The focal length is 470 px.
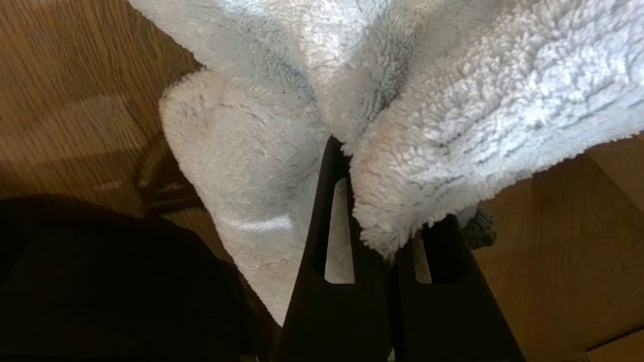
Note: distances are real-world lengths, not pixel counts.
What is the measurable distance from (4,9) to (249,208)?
34.5cm

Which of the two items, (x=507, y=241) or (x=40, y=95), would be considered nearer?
(x=40, y=95)

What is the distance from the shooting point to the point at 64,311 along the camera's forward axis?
0.353 m

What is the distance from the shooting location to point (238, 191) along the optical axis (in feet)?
0.503

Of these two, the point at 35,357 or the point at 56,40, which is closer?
the point at 35,357

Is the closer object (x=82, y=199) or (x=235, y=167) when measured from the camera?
(x=235, y=167)

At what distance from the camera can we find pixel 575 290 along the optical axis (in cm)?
79.5

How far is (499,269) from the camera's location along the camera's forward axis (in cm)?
81.3

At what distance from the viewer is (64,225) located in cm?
53.0

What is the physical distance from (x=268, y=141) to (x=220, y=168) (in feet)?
0.067

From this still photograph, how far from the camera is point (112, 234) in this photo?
0.515 meters

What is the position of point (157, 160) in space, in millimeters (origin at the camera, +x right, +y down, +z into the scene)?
(-173, -23, 493)

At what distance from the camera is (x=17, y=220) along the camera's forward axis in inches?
20.10

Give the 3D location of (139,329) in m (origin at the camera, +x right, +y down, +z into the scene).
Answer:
(-0.156, 0.125, 0.404)

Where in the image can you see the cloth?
(449, 37)

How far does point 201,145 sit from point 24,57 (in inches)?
13.18

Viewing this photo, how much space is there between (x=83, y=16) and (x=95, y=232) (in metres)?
0.231

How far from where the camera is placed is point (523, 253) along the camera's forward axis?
2.584 ft
